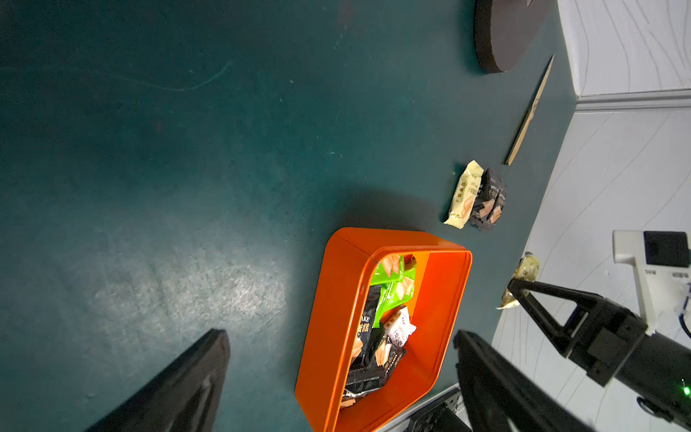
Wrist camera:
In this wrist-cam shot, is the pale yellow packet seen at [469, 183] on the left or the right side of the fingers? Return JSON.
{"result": "right"}
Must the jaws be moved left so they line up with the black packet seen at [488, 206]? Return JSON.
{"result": false}
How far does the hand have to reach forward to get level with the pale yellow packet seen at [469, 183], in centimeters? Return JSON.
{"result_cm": 24.9}
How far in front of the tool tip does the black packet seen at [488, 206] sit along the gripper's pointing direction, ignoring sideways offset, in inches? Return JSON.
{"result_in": 10.7}
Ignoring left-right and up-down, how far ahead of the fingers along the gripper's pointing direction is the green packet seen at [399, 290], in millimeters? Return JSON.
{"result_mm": 149}
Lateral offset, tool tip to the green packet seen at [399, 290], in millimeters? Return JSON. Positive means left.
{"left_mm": -67}
